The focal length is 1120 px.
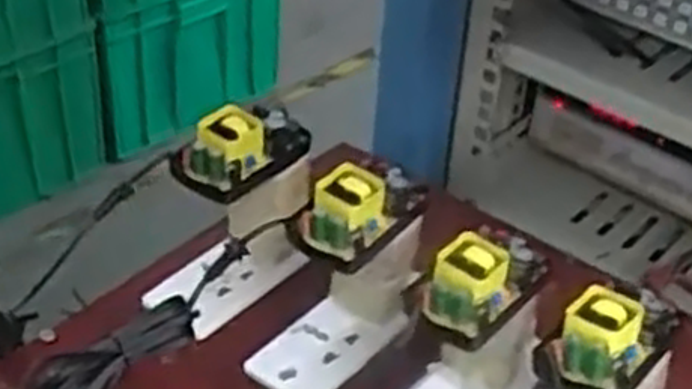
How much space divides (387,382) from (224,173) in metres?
0.130

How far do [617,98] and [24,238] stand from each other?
4.308ft

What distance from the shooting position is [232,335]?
22.88 inches

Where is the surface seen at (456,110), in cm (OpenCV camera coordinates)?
(7.2, -5.5, 72.4)

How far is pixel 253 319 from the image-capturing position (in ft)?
1.939

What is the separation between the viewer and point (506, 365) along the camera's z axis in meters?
0.536

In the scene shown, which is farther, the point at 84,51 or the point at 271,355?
the point at 84,51

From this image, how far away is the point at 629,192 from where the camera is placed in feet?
2.579

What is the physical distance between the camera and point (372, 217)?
0.519m

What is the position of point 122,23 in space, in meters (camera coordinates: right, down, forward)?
(-0.360, -0.276, 1.809)

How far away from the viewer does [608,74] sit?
675mm

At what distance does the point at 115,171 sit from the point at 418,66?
1235 millimetres

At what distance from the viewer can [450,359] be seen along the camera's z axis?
56.3cm

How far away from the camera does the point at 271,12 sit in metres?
2.086

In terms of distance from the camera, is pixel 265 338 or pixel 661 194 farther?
pixel 661 194

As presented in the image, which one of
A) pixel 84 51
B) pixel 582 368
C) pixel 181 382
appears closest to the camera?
pixel 582 368

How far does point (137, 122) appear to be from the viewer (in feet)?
6.567

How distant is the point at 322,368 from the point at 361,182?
4.00 inches

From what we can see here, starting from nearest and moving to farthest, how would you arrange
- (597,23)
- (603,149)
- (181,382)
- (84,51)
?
(181,382) < (597,23) < (603,149) < (84,51)

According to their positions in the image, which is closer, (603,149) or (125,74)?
(603,149)

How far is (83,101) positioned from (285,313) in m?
1.372

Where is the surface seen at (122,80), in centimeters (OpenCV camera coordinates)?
(-37.8, -19.3, 189.8)
